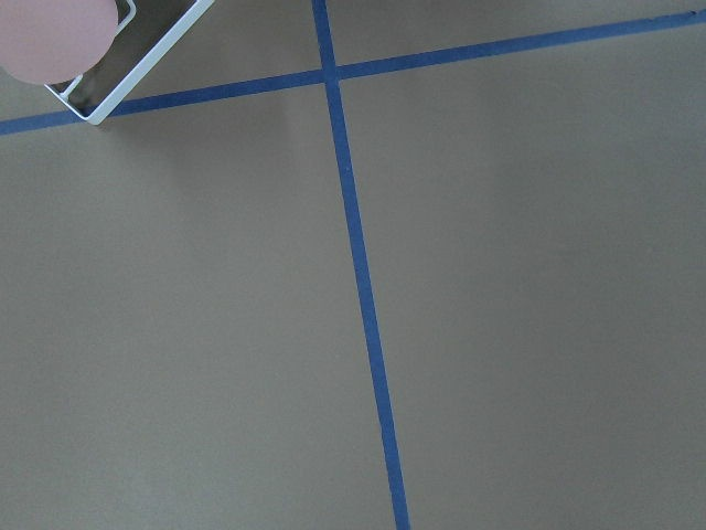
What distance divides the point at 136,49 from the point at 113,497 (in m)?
0.32

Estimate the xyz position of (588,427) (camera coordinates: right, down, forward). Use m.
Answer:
(0.169, 0.115, 0.368)

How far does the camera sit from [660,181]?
0.37 m

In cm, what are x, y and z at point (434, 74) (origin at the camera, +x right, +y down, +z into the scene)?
(5.7, -13.8, 36.5)

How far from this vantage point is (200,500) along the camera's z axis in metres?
0.37

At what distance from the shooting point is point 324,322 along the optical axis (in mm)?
366

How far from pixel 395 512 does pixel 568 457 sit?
13.0cm

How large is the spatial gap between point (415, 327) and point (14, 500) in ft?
1.02

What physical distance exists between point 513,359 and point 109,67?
352mm

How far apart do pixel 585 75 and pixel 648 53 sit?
0.05 metres

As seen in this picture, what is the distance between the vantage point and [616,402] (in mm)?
368

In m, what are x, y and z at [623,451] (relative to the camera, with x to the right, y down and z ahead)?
(0.194, 0.132, 0.368)

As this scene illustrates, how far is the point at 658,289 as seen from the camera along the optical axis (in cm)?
36.8

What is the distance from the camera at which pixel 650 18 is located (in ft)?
1.20

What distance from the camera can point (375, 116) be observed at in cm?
36.5

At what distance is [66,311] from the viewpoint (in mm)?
364

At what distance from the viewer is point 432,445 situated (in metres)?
0.37

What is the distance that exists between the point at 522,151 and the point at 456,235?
0.250ft
